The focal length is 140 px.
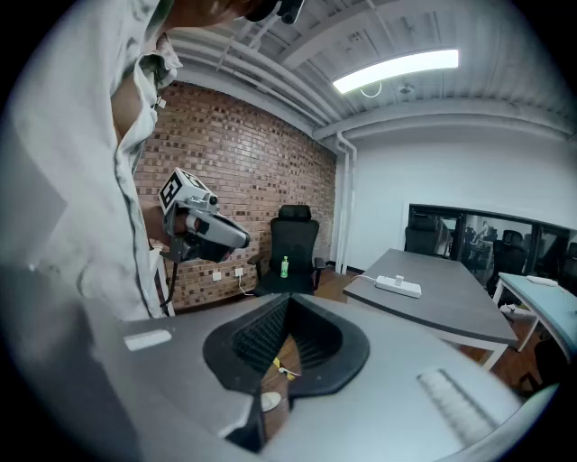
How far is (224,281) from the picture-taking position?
4.196 ft

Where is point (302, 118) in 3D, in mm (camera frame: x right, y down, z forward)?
(189, -1633, 1671)

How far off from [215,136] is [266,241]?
121.2cm

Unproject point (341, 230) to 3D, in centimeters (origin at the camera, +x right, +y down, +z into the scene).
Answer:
(85.9, 1.4, 218.1)

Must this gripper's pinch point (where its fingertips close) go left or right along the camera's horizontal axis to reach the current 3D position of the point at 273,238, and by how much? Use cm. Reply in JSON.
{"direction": "left", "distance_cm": 14.9}

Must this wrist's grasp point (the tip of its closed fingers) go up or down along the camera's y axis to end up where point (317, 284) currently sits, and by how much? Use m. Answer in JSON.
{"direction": "down", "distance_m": 0.424}

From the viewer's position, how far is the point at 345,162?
6.785ft

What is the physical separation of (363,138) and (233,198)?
2.378 meters

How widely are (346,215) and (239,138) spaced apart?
187.2 centimetres

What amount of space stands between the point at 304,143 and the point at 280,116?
513 mm

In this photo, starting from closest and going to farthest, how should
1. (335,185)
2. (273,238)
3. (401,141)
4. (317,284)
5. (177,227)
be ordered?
(177,227) → (317,284) → (273,238) → (401,141) → (335,185)

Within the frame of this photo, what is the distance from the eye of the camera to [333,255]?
256.9 cm

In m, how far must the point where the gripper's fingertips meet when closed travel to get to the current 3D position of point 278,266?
1.228

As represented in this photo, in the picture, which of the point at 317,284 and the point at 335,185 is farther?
the point at 335,185

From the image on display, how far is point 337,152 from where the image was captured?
7.617ft

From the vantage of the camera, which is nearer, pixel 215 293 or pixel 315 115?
pixel 215 293

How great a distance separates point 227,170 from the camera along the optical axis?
1164mm

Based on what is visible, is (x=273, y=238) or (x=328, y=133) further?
(x=328, y=133)

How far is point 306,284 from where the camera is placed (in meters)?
1.102

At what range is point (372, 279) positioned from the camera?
63.0cm

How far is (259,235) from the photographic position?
1499 millimetres

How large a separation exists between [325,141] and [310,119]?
0.436 meters

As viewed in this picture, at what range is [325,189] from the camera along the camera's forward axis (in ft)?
7.476

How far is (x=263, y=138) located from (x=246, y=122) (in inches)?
10.22

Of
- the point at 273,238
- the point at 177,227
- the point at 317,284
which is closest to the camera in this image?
the point at 177,227

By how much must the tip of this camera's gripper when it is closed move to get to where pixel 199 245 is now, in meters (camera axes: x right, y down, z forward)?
(-0.145, -0.026, 0.099)

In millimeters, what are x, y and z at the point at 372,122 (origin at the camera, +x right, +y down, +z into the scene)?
(1050, -1357, 1292)
